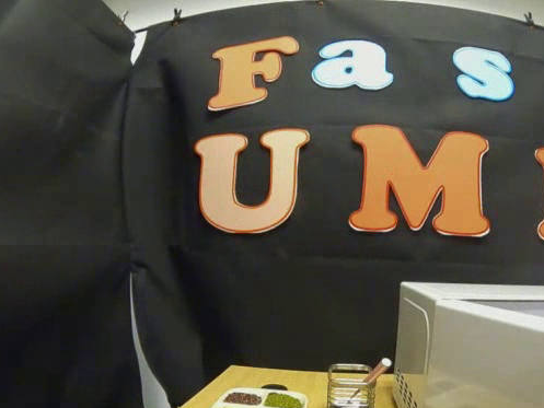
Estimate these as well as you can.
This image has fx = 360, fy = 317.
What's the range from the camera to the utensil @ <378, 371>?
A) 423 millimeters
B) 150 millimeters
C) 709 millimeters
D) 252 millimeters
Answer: A) 423 millimeters
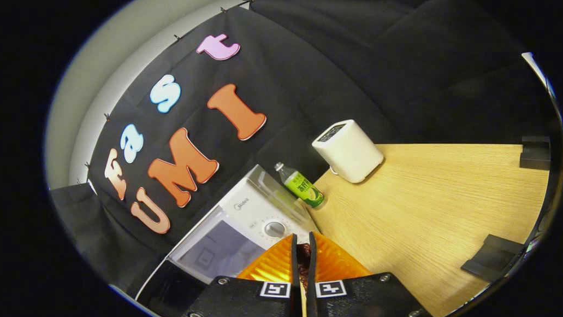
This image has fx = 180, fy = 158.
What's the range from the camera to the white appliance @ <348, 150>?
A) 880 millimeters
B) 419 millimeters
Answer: B) 419 millimeters
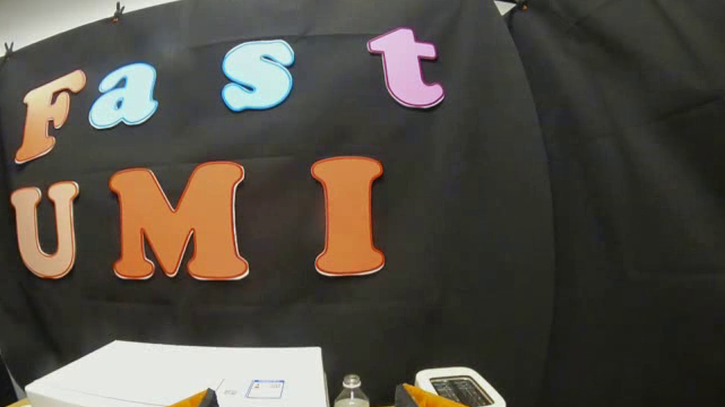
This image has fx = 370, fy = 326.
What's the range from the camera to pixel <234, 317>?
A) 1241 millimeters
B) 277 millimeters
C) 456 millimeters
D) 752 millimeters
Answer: D) 752 millimeters
